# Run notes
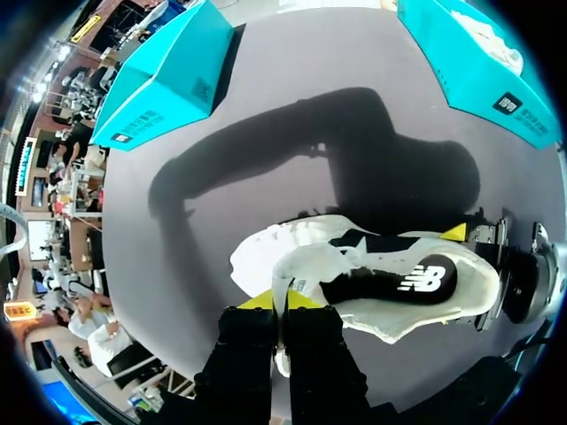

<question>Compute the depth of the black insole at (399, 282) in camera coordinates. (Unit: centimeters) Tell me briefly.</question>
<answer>About 16.3 centimeters from the camera.</answer>
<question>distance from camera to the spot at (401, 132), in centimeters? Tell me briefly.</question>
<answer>Depth: 19.4 centimeters.</answer>
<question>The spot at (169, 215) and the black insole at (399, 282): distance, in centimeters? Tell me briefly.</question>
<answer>Best guess: 38.2 centimeters.</answer>
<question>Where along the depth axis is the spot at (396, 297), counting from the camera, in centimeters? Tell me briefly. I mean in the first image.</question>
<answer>16.2 centimeters from the camera.</answer>
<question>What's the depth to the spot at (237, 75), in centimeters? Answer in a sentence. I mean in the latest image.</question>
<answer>It's roughly 27.5 centimeters from the lens.</answer>
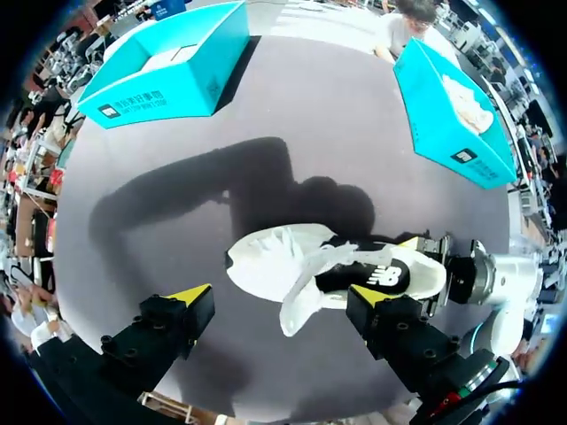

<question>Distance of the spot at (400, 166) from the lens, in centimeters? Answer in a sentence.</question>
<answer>The depth is 29.7 centimeters.</answer>
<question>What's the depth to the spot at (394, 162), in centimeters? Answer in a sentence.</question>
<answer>It's roughly 29.7 centimeters from the lens.</answer>
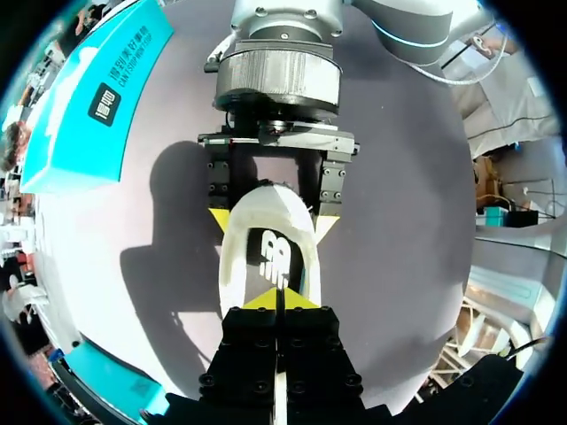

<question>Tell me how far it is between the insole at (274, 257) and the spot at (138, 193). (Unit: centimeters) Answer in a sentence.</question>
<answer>The distance is about 20.8 centimeters.</answer>
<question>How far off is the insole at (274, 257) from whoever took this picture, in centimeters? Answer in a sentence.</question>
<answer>Its depth is about 17.4 centimeters.</answer>
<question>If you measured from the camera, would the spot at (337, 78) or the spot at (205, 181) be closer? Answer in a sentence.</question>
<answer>That's the spot at (337, 78).</answer>
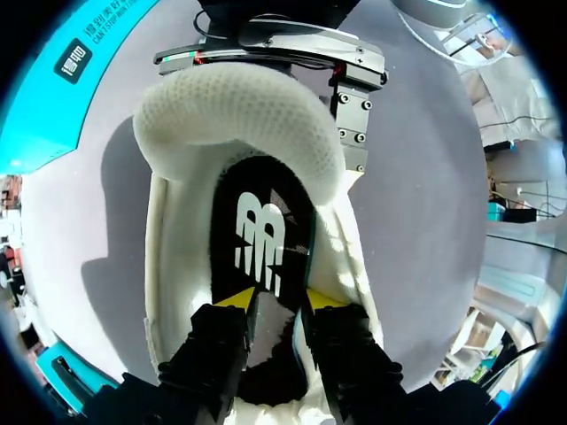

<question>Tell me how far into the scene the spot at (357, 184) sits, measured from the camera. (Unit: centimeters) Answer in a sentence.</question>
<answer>The camera is 14.8 centimeters from the spot at (357, 184).</answer>
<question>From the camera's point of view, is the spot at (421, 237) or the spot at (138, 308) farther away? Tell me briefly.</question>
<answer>The spot at (421, 237).</answer>
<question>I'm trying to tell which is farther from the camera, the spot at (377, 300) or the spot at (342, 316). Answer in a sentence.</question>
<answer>It would be the spot at (377, 300).</answer>
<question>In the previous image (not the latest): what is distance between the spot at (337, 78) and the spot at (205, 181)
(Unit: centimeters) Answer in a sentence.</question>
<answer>It comes to 18.5 centimeters.</answer>
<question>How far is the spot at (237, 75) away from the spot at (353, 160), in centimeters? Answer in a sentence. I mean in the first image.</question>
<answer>They're about 26.9 centimeters apart.</answer>
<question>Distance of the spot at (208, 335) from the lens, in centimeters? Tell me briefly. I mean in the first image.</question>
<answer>Looks like 28.8 centimeters.</answer>
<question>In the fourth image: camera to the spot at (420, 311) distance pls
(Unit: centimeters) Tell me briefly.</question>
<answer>Looks like 16.9 centimeters.</answer>
